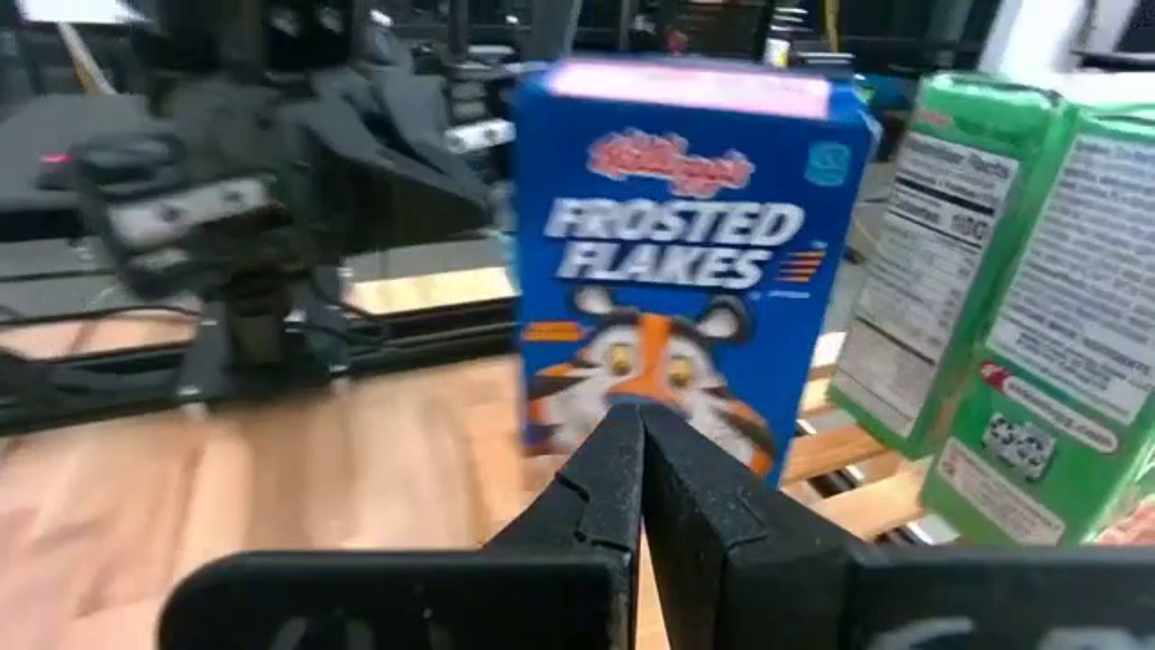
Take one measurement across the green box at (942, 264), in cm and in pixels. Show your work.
Real size ~ 12.0 cm
Edge pixels: (889, 445), (996, 80)
Apparent size = sqrt((996 - 889)**2 + (445 - 80)**2) = 380 px
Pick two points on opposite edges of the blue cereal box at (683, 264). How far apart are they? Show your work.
Real size ~ 7.1 cm
Edge pixels: (518, 243), (831, 283)
Apparent size = sqrt((831 - 518)**2 + (283 - 243)**2) = 316 px
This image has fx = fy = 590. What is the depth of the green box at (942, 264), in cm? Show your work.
Depth = focal length * real size / apparent size = 590 * 12.0 / 380 = 18.6 cm
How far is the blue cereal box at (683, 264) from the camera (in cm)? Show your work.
Depth = focal length * real size / apparent size = 590 * 7.1 / 316 = 13.3 cm
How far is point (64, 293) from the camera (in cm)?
60.3
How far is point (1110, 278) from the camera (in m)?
0.13
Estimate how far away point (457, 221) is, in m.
0.21
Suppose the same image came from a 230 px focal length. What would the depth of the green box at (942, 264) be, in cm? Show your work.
Depth = focal length * real size / apparent size = 230 * 12.0 / 380 = 7.3 cm
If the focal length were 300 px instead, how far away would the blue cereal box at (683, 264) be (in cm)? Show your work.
Depth = focal length * real size / apparent size = 300 * 7.1 / 316 = 6.7 cm
